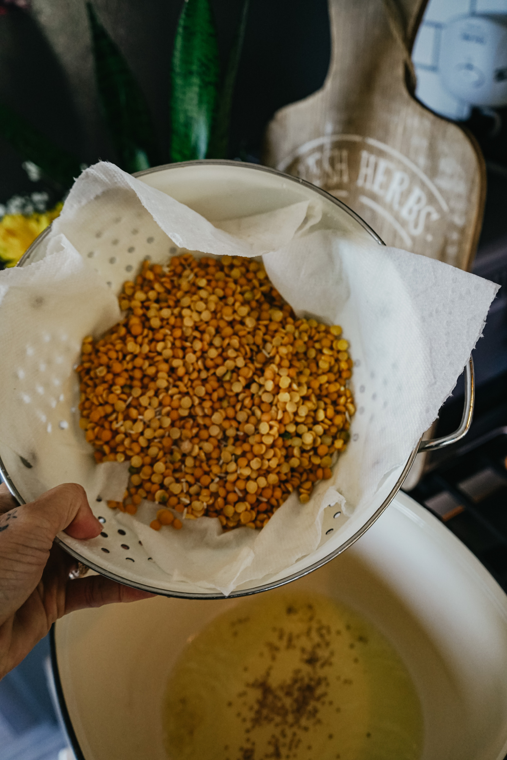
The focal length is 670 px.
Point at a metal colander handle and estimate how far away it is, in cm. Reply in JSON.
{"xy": [464, 418], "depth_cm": 38.0}
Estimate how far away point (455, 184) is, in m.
0.46
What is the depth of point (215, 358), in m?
0.46
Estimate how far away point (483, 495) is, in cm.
55.3
